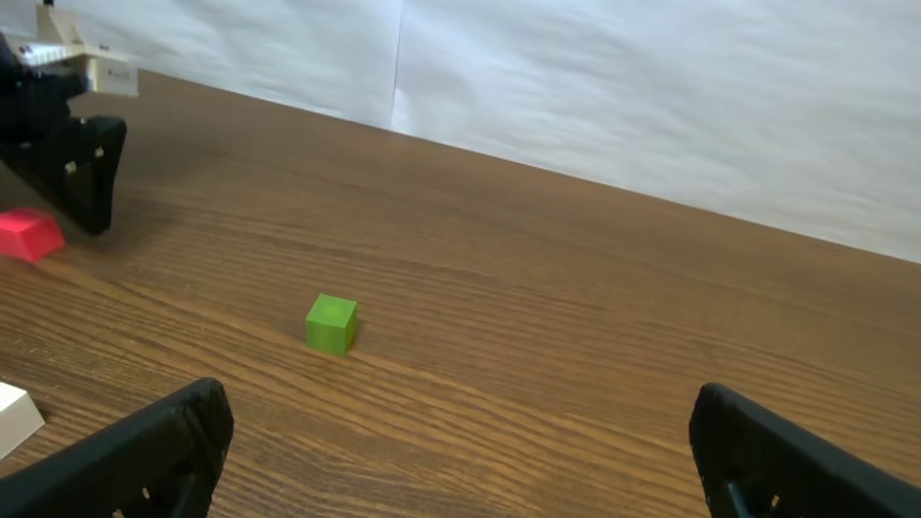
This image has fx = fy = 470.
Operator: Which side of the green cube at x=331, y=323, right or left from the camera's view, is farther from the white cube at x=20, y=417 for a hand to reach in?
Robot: right
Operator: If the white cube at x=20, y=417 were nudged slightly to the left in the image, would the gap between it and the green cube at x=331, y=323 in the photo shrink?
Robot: no
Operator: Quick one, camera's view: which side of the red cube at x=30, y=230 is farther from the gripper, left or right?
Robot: left
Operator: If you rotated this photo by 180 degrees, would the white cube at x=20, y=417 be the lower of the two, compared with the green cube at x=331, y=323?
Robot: no
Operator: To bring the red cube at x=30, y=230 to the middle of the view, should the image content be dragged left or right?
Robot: right
